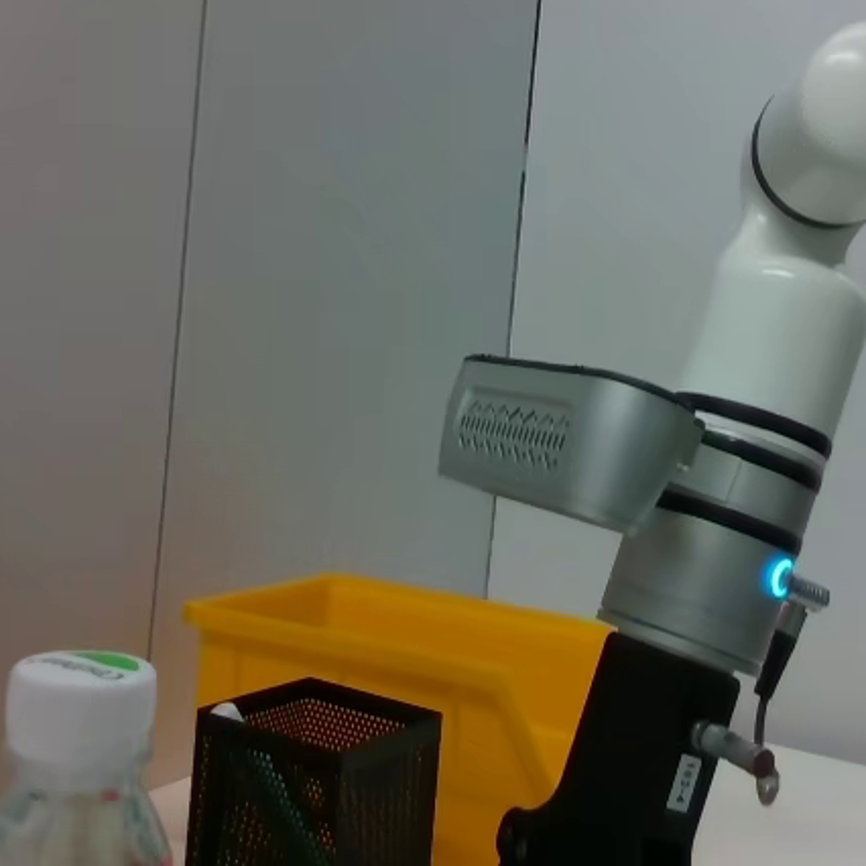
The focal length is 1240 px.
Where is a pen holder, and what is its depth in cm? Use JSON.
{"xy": [320, 779], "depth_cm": 45.7}
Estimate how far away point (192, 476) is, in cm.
70.6
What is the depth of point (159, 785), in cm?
70.5
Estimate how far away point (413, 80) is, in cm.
87.4
